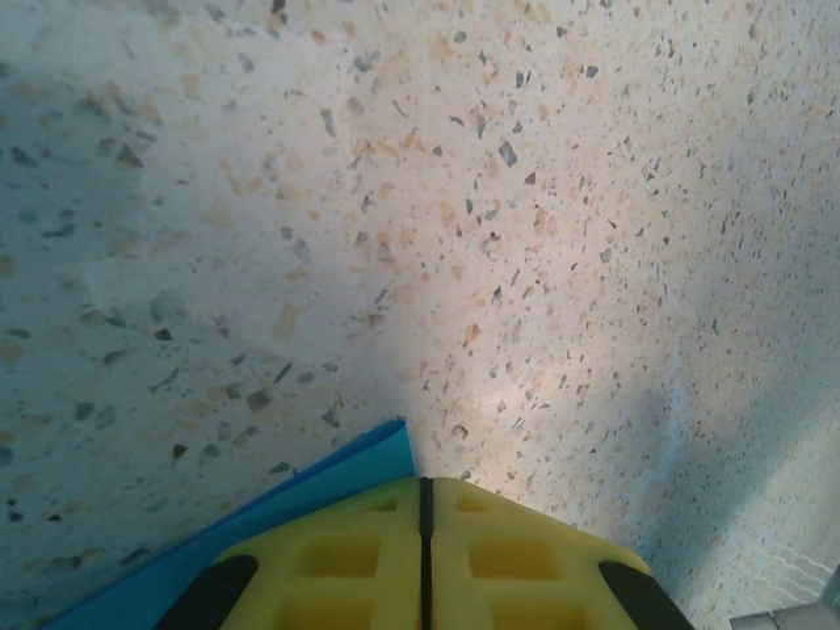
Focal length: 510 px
What's the left-right separation from the fingertips to the blue paper sheet at x=133, y=604? (Unit: cm) Answer in JSON. Positive means right.
Answer:
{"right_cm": -3.7}
